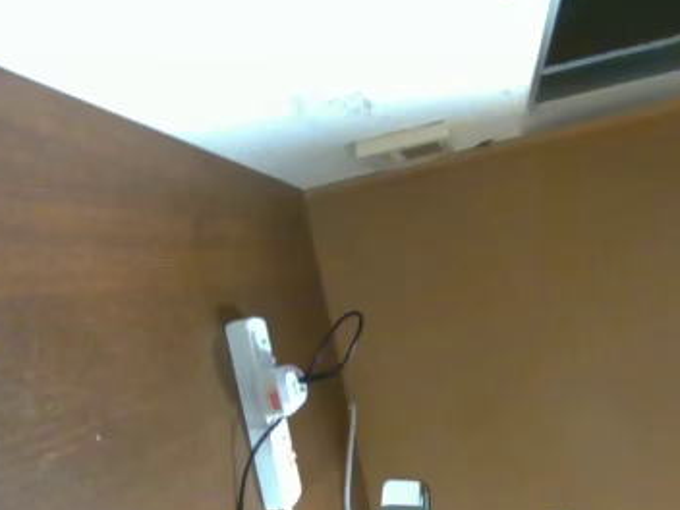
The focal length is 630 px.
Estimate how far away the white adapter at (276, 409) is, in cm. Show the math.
True size ≈ 20.4 cm
Edge pixels: (256, 318), (296, 501)
Apparent size = sqrt((296 - 256)^2 + (501 - 318)^2) = 187 px
Depth = focal length * true size / apparent size = 630 * 20.4 / 187 = 68.7 cm
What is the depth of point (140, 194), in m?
0.536
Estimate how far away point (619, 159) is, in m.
0.947
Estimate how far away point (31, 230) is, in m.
0.400
